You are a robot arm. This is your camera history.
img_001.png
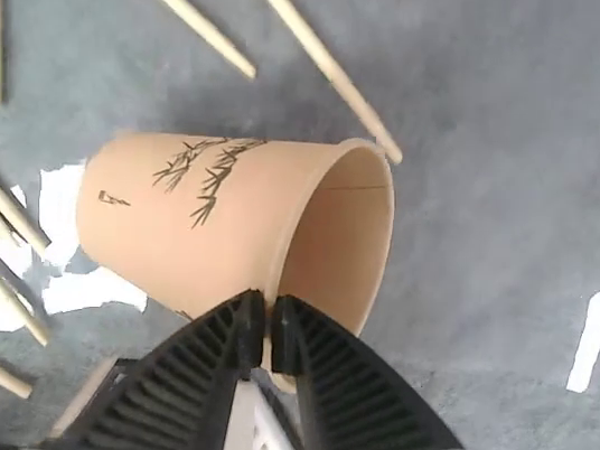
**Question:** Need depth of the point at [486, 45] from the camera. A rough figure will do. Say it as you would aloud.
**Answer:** Twenty centimetres

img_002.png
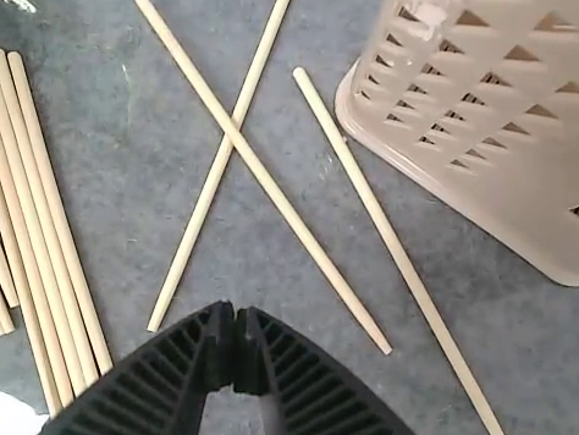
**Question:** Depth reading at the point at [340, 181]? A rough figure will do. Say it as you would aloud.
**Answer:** Twenty-five centimetres

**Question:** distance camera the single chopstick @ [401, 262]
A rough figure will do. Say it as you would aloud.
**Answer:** Twenty-five centimetres

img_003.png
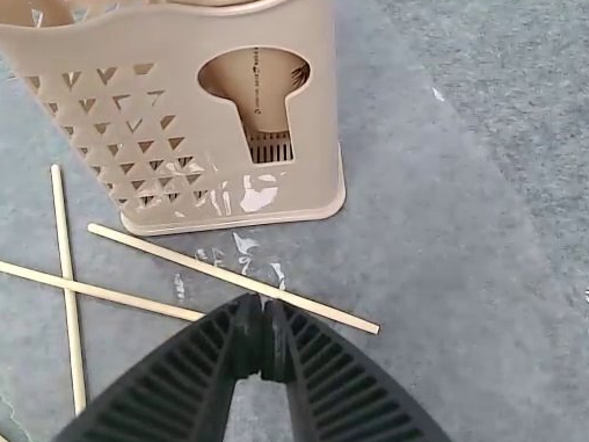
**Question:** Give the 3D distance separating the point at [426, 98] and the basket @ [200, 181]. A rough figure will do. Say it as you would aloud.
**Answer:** Eighteen centimetres

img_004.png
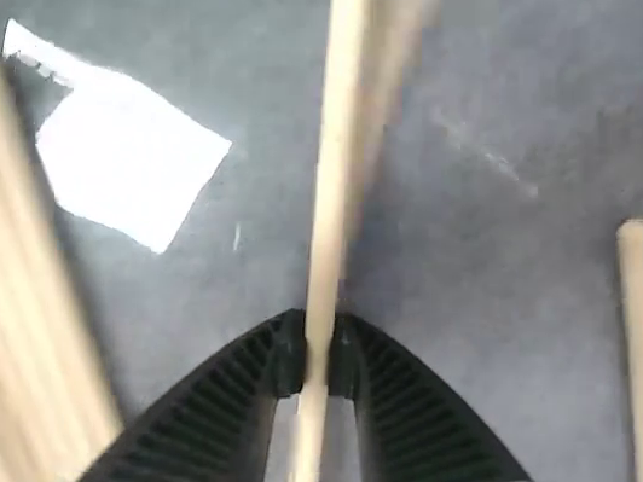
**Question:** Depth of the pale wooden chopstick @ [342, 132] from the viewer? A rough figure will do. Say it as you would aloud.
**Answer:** Eleven centimetres

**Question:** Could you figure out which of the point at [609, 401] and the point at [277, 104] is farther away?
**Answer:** The point at [609, 401]

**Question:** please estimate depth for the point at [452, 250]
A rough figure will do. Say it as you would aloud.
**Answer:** Twelve centimetres

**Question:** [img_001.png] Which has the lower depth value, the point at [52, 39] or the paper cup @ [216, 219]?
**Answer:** The paper cup @ [216, 219]

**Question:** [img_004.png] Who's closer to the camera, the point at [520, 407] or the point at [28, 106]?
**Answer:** The point at [28, 106]

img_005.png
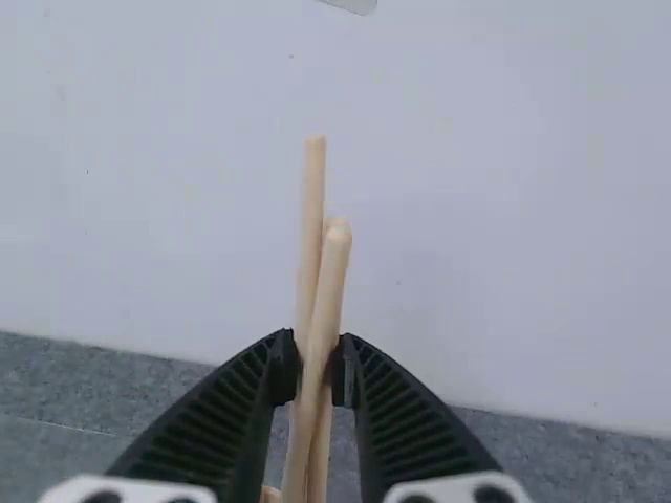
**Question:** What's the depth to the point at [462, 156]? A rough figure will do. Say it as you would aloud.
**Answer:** Thirty-six centimetres

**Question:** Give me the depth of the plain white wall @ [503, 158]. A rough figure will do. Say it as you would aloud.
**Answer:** Thirty-six centimetres

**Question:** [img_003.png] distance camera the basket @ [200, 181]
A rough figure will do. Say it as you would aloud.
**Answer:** Twenty-nine centimetres

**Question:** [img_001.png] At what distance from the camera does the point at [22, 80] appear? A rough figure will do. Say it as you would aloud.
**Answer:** Twenty centimetres

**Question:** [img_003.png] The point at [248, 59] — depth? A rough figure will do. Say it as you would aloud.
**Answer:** Twenty-two centimetres

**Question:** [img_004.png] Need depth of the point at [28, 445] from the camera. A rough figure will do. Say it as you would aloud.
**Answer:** Fourteen centimetres

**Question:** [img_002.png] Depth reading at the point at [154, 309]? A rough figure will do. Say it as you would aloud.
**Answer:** Twenty-four centimetres

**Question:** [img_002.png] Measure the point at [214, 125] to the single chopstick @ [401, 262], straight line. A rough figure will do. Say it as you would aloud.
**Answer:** Eleven centimetres

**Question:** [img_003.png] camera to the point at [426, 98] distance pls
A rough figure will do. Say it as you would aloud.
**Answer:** Thirty-seven centimetres

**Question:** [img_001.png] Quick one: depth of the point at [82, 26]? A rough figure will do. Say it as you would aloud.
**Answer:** Twenty centimetres

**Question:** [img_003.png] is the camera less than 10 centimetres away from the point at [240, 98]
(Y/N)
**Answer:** N

